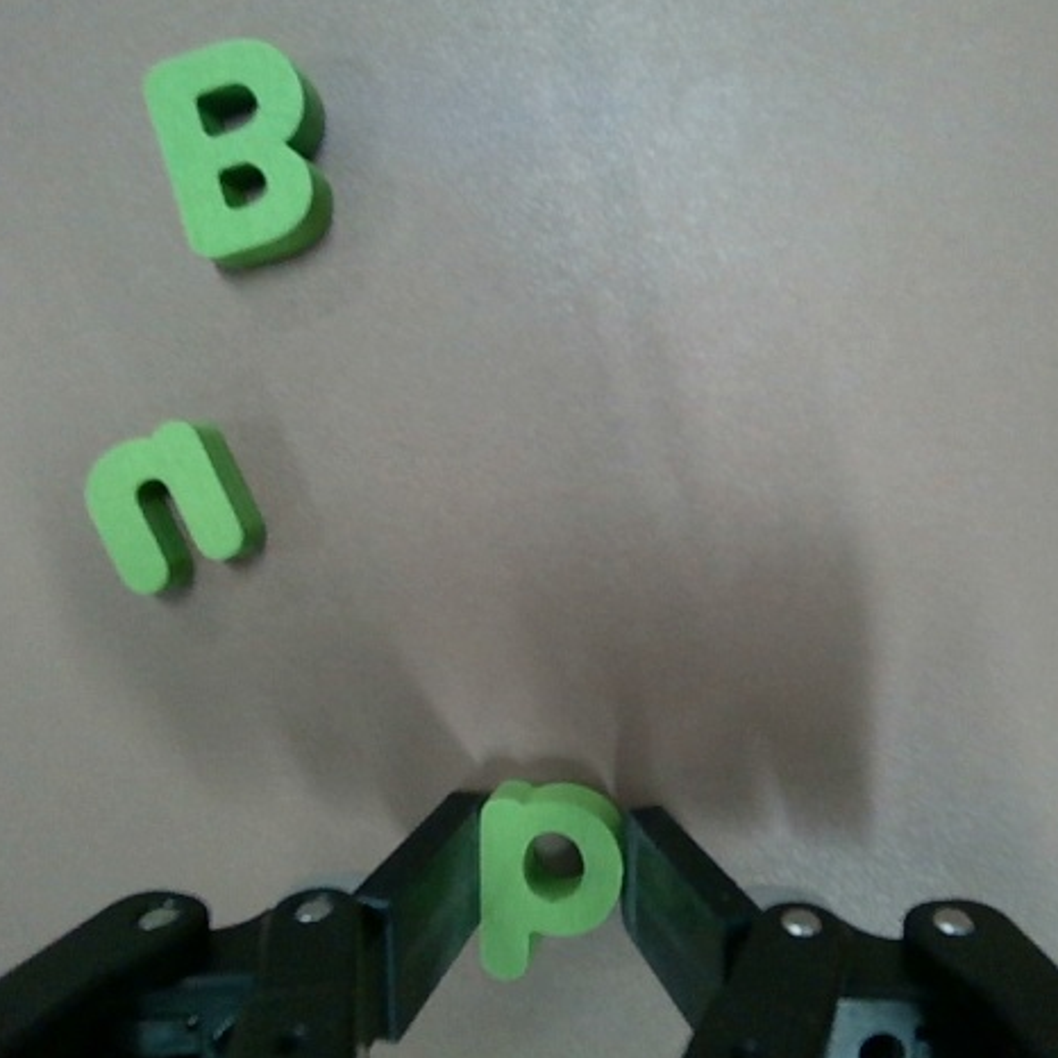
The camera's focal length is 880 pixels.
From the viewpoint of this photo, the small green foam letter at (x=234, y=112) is 14.2 cm away.
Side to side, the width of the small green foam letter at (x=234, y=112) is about 2.5 cm.
